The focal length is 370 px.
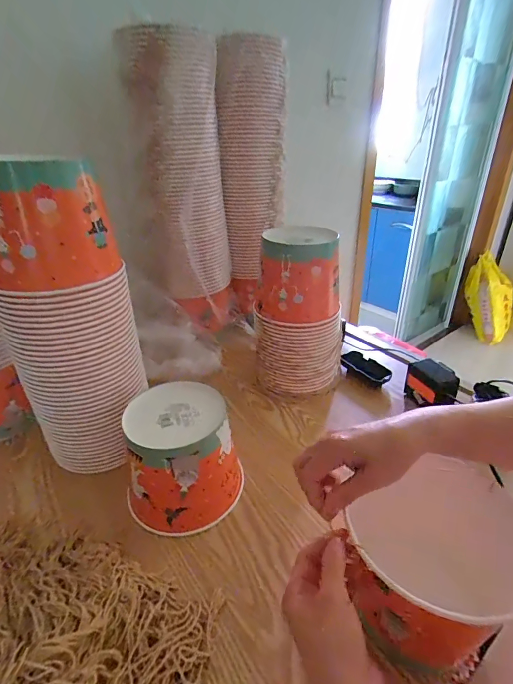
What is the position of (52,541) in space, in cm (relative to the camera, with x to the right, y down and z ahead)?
(-25.1, 24.5, 45.2)

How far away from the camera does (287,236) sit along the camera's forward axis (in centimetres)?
65.9

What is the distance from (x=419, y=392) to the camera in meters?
0.655

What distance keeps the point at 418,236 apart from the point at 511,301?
81.0 cm

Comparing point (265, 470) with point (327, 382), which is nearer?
point (265, 470)

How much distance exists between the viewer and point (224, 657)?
35.5 cm

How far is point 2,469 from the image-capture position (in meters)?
0.559

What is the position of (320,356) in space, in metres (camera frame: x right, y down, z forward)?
(0.116, 0.027, 0.674)

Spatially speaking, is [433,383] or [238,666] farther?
[433,383]

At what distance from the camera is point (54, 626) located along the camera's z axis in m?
0.333

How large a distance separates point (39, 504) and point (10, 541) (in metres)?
0.068

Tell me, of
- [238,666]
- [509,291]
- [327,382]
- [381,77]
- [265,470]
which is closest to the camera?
[238,666]

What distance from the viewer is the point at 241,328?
841 millimetres

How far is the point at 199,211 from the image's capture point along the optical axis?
73.2 cm

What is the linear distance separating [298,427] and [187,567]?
10.86 inches

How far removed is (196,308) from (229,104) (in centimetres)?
41.8

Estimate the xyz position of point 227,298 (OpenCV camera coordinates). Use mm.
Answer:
(-71, -105, 900)

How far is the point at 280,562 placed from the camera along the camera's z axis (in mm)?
436

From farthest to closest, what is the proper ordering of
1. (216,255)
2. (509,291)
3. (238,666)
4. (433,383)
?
(509,291)
(216,255)
(433,383)
(238,666)

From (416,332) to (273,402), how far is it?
1.886 meters

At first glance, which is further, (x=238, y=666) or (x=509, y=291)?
(x=509, y=291)

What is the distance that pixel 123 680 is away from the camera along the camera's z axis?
0.313m

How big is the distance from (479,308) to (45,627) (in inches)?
102.15
